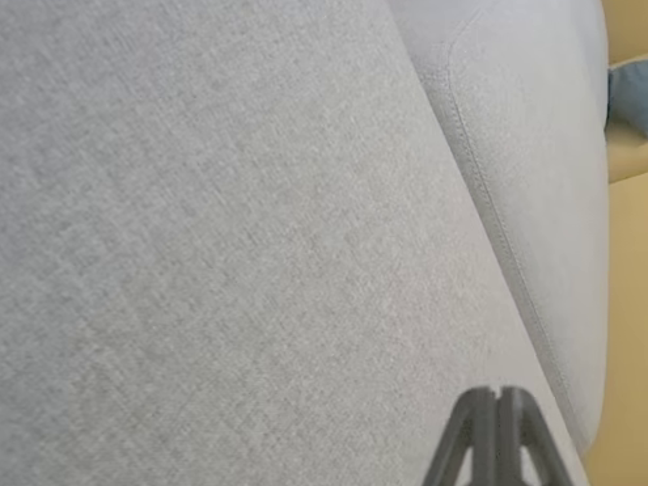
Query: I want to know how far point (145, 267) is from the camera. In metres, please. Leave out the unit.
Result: 0.188
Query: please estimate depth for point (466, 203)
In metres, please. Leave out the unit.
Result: 0.447
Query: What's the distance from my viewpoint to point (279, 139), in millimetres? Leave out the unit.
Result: 256
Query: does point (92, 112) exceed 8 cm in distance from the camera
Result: yes
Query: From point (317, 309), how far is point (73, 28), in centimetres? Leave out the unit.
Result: 10.8
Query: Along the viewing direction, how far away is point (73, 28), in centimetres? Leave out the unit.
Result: 19.7
